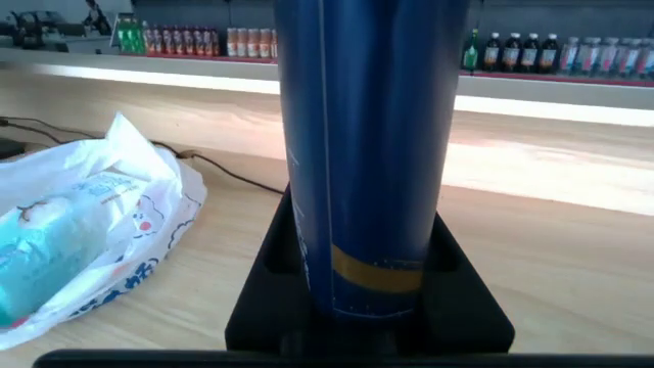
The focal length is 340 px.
**Give the pixel coordinates of the blue tube.**
369,153

**Distance of point 243,15 relative to point 158,48 in meters?**
0.548

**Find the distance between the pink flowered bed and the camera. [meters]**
can't see any pink flowered bed

